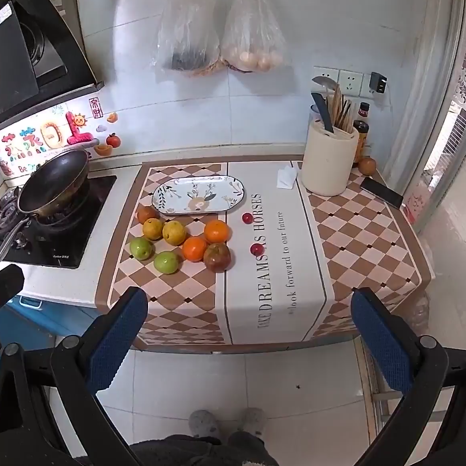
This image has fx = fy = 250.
Query: Which would be more likely to stick out past the edges of a small coaster if placed on it, the dark red apple at 218,257 or the white patterned plate at 195,194?
Result: The white patterned plate
Query: To switch this shot from landscape to portrait, suppose you rotate it a quarter turn to the right, clockwise. Would the phone at 370,186 then sit above or below the dark red apple at 218,257?
Result: Below
Query: If the dark red apple at 218,257 shifted slightly left in the frame, would the horizontal distance between the dark red apple at 218,257 and the phone at 370,186 shrink?
Result: No
